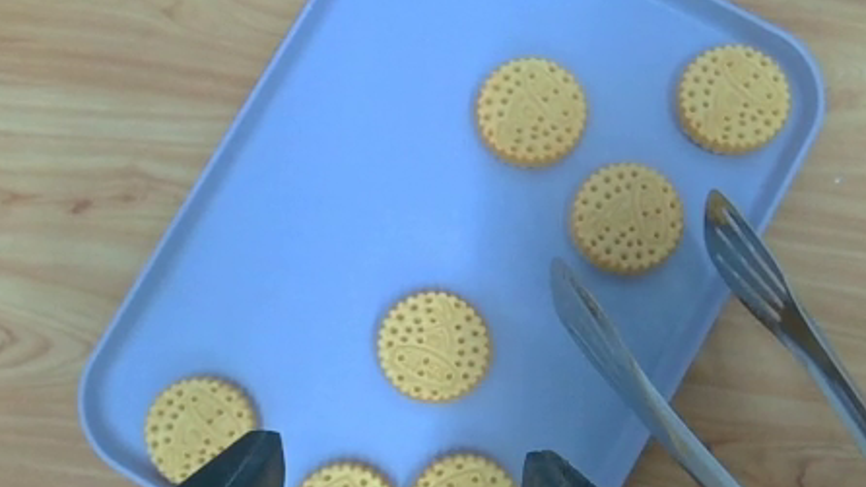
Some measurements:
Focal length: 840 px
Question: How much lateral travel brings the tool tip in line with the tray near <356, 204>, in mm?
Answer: About 24 millimetres left, I think.

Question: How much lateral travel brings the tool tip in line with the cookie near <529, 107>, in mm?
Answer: About 51 millimetres right, I think.

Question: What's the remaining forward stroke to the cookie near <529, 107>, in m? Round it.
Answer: Roughly 0.24 metres.

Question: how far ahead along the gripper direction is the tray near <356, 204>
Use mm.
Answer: The tray near <356, 204>: 208 millimetres.

